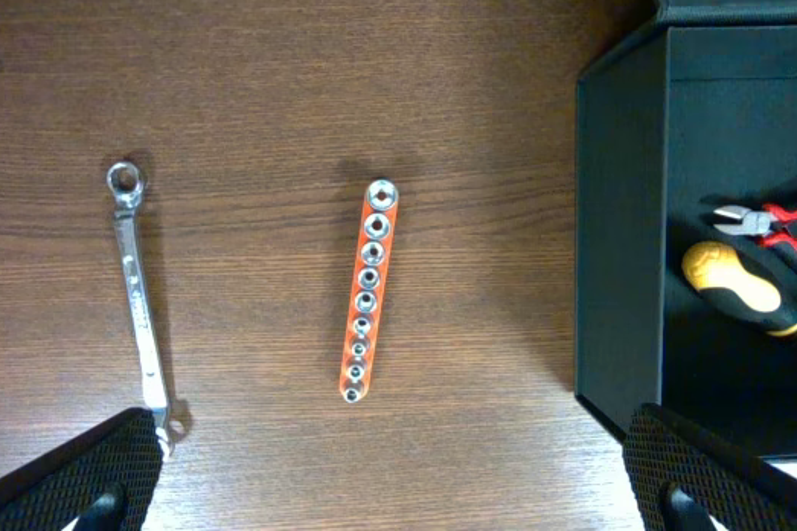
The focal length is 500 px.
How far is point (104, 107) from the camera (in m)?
0.27
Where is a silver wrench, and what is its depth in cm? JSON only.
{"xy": [125, 179], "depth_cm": 27.1}
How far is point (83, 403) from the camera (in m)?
0.28
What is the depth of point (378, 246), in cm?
25.9
